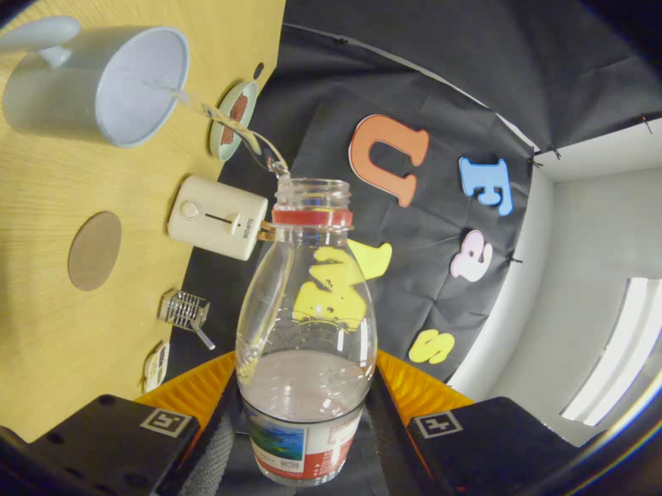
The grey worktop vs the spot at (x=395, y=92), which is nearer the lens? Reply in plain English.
I don't see the grey worktop anywhere in the frame.
Estimate the real-world distance between the spot at (x=535, y=284) and the round brown coaster at pixel (x=94, y=250). Report lengths in cm. Reply in plain English.
Best guess: 208.1 cm.
What depth would a depth sensor at the camera report for the cream toaster? Report lengths in cm. Reply in plain English.
The cream toaster sits about 41.9 cm away.
